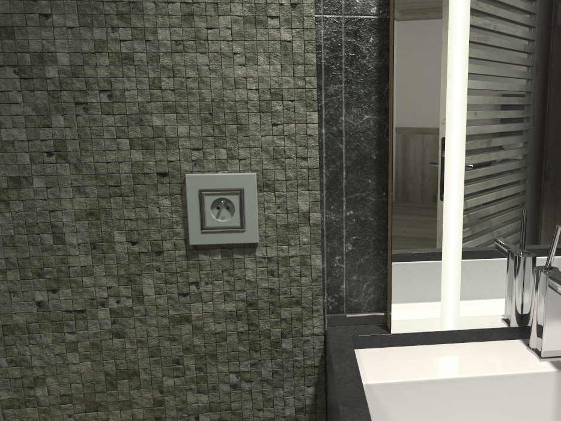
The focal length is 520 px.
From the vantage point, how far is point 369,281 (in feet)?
3.29

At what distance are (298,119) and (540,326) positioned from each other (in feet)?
1.89

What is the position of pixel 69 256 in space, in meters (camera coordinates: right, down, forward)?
(-0.37, 0.08, 1.00)

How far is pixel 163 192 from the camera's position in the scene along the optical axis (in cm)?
98

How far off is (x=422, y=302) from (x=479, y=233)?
17cm

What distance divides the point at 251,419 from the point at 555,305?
2.03 ft

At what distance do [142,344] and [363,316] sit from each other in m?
0.42

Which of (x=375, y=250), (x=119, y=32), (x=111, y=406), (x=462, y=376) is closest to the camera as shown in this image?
(x=462, y=376)

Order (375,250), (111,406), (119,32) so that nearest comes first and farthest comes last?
1. (119,32)
2. (375,250)
3. (111,406)

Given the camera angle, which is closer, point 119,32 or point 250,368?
point 119,32

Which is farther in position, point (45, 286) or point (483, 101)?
point (45, 286)

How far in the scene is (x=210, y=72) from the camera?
0.93 metres

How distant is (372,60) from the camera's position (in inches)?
36.3

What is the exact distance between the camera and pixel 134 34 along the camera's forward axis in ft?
3.03

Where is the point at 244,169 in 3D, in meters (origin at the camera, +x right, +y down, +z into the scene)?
(-0.06, -0.07, 0.97)

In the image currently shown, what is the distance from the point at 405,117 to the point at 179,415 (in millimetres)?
712

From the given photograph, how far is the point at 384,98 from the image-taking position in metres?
0.93

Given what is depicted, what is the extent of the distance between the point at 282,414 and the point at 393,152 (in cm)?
56

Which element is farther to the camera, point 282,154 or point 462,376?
point 282,154

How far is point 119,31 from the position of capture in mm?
926

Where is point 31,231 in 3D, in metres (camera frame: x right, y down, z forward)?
(-0.43, 0.04, 1.00)

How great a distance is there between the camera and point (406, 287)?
0.96 meters

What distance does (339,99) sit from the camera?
94 centimetres
